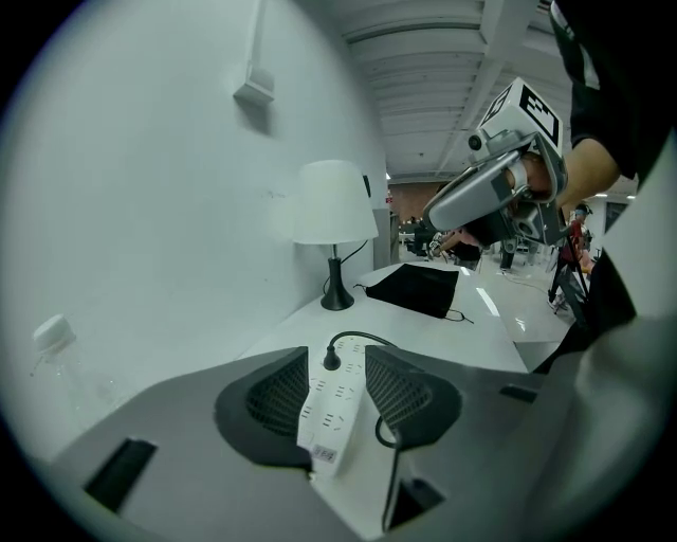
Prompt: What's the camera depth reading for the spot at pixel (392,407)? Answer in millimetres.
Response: 74

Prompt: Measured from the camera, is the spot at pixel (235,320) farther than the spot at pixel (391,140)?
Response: no

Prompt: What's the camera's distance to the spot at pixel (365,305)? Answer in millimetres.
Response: 441

